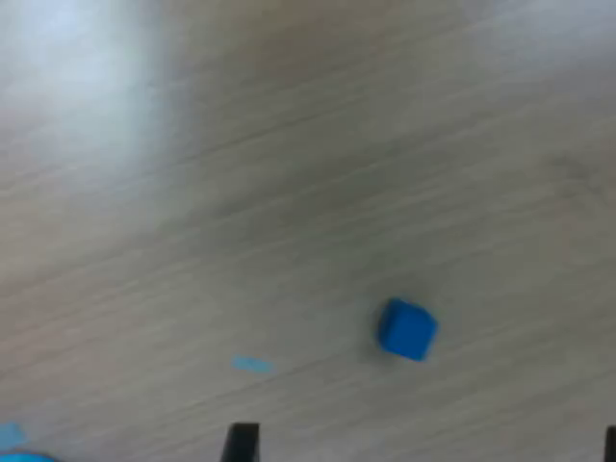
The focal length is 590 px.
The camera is 341 mm above the tabletop.
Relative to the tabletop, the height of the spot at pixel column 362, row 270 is 0 mm.
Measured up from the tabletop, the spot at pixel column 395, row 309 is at 18 mm.
